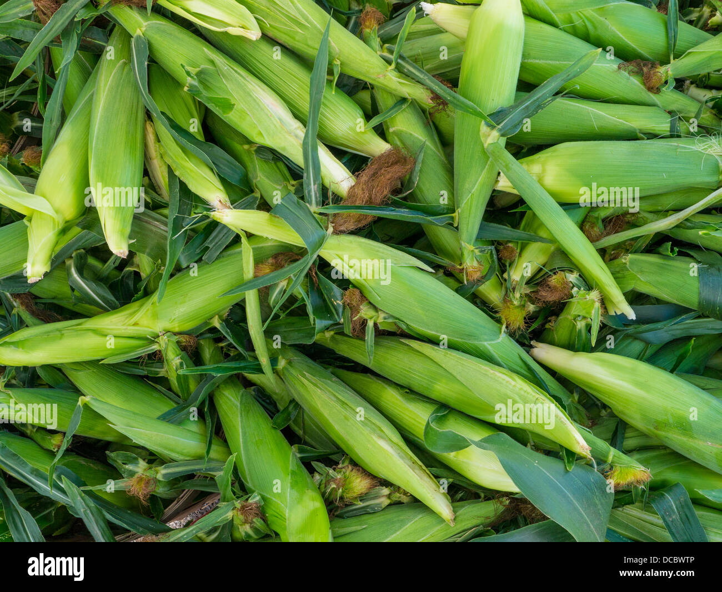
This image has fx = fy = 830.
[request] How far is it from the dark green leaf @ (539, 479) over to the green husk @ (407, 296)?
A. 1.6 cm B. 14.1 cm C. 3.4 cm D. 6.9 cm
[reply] B.
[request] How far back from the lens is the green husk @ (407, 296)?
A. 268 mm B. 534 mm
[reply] B.
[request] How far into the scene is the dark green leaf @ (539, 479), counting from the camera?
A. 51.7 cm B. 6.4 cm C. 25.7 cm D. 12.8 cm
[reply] A.
